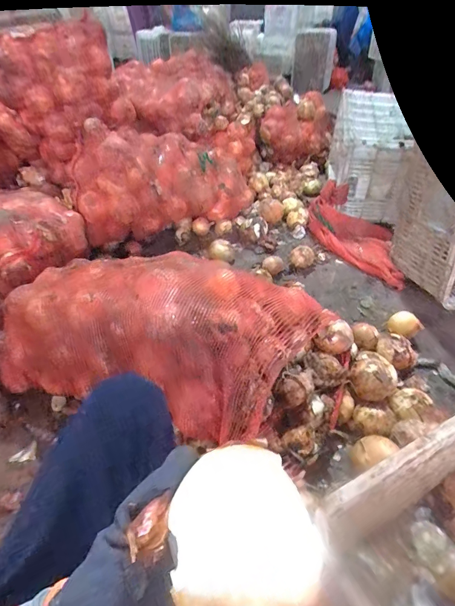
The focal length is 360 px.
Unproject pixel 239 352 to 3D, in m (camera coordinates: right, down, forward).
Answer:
(0.021, 0.091, 0.654)

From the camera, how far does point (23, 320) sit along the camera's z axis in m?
0.723

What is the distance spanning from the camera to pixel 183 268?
29.60 inches

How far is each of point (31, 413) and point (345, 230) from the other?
1.134 m

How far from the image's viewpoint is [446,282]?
3.163 feet

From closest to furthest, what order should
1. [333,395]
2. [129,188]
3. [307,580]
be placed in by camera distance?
[307,580] → [333,395] → [129,188]

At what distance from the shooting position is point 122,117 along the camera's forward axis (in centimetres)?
141.3

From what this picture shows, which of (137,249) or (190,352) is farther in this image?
(137,249)

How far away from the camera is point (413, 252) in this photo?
109.1 cm

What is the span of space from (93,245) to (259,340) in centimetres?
76.0

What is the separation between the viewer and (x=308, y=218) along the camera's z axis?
4.562ft

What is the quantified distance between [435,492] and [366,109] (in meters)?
1.326

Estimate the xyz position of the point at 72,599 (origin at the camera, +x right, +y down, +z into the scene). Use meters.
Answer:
(-0.087, 0.166, 0.202)

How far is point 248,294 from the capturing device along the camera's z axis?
0.740m

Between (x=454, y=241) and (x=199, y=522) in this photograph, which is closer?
(x=199, y=522)

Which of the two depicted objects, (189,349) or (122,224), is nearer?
(189,349)

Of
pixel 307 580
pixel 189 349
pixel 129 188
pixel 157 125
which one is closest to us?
pixel 307 580

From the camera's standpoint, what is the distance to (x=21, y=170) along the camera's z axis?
1.340 m

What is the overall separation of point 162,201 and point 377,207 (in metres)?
0.822

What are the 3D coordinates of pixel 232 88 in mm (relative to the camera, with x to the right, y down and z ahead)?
(29, -1220, 2048)

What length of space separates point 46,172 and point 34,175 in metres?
0.068

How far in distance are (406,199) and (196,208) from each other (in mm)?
695

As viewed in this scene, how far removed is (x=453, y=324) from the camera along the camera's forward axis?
3.321 ft
